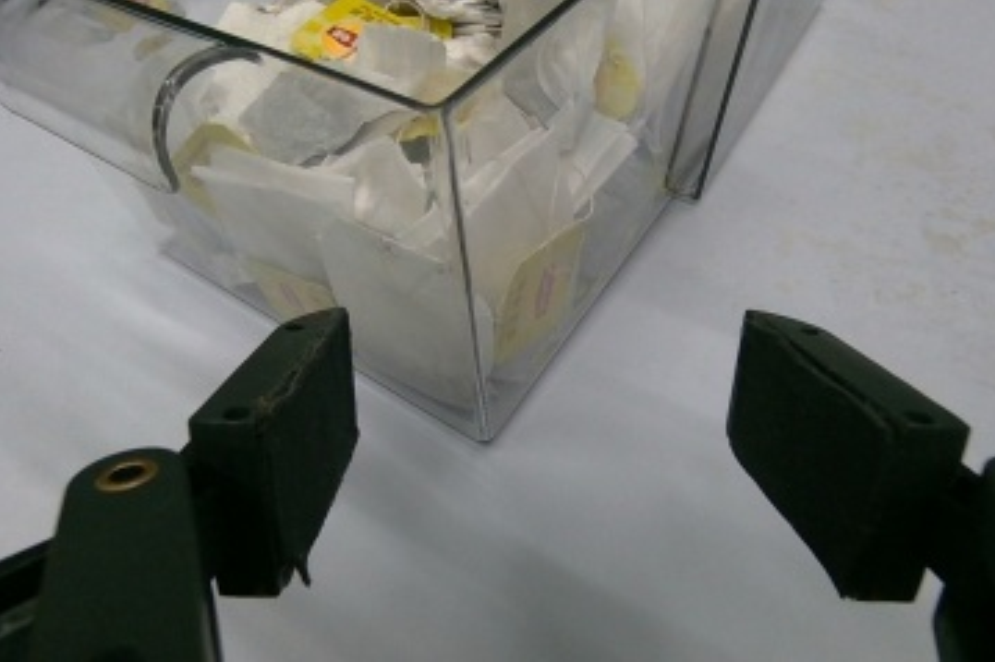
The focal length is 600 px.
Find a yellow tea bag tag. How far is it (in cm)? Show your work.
Pixel: (536, 303)
Endpoints: (511, 358), (571, 224)
Span in the image = sqrt((571 - 511)^2 + (358 - 224)^2) = 147 px
Actual span: about 3.4 cm
Distance = focal length * actual span / span in the image = 600 * 3.4 / 147 = 13.9 cm
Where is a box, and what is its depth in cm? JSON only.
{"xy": [381, 178], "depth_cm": 13.4}
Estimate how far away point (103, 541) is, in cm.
5.5
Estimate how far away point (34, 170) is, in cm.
24.1
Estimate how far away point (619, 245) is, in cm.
17.5
